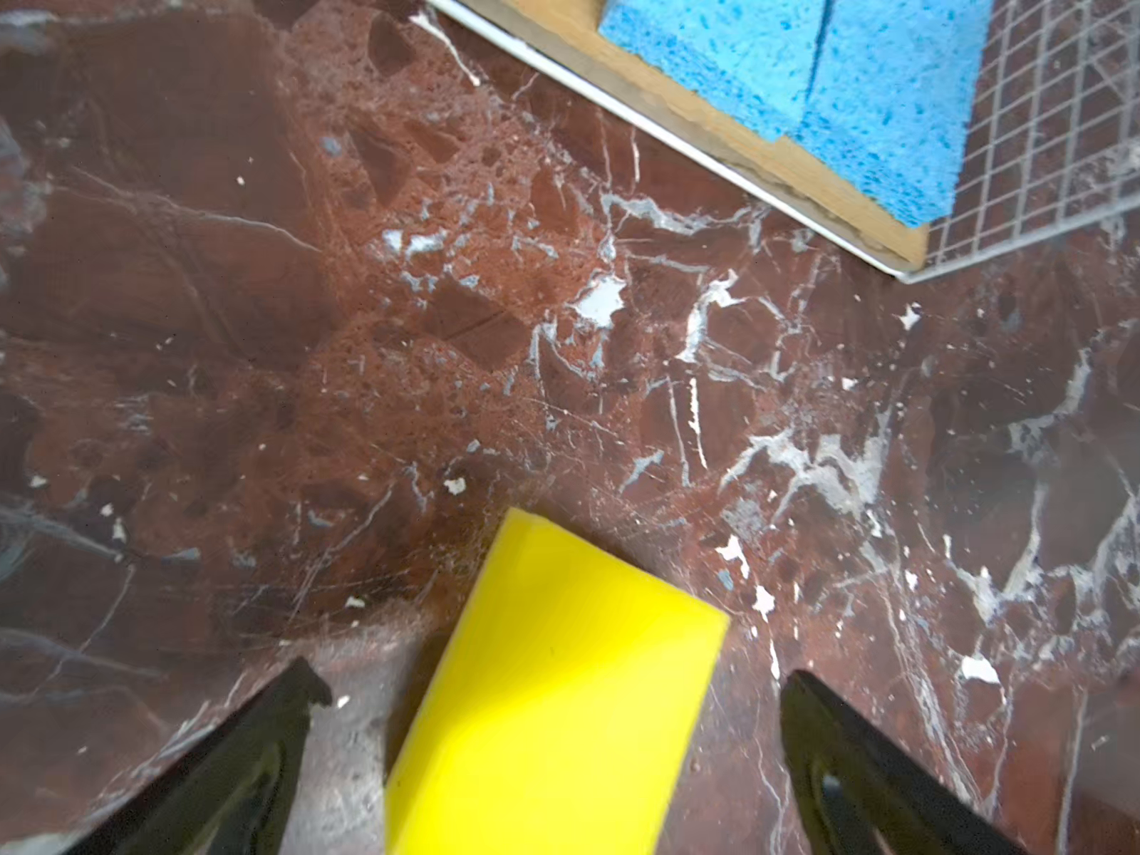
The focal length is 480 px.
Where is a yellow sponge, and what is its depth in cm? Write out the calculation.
Location: (540, 761)
Opposite edges: (435, 673), (677, 776)
Apparent size = √((677 − 435)² + (776 − 673)²) = 263 px
Actual size ≈ 7.3 cm
Depth = focal length × actual size ÷ apparent size = 480 × 7.3 ÷ 263 = 13.3 cm
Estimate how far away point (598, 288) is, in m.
0.170
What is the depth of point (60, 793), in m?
0.116
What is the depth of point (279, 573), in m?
0.134
